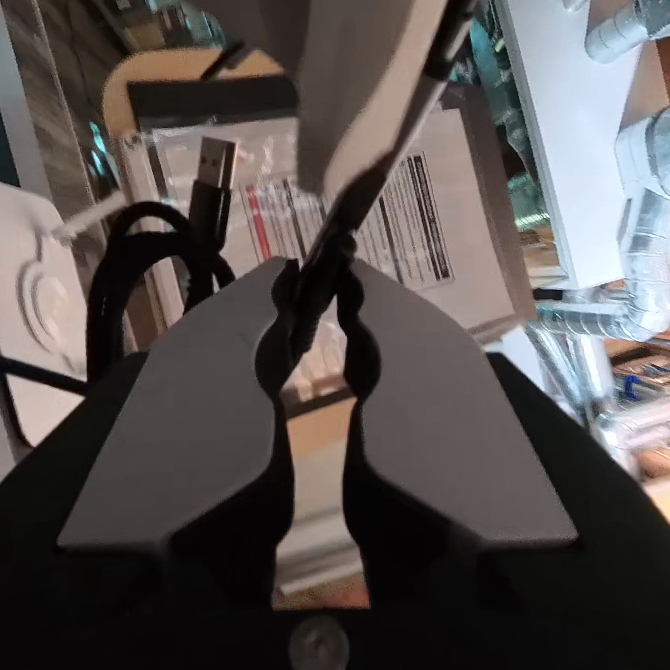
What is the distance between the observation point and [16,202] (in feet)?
1.45

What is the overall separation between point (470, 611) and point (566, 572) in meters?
0.01

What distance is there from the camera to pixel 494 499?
0.233ft

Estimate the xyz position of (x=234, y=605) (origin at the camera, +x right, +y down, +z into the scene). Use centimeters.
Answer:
(-2.3, 6.1, 12.3)

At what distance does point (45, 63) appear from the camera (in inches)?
97.34

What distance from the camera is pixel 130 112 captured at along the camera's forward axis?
373 millimetres

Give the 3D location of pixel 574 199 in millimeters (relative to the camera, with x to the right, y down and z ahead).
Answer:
(1304, -747, 2747)

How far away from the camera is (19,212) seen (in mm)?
444

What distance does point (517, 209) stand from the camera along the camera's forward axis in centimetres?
407.5

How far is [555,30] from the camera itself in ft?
8.68

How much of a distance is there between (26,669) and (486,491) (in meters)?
0.06

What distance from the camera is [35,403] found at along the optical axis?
40.8 centimetres

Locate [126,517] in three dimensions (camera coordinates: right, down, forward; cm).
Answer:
(-2.7, 2.3, 6.8)

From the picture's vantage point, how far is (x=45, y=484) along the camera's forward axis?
2.84 inches
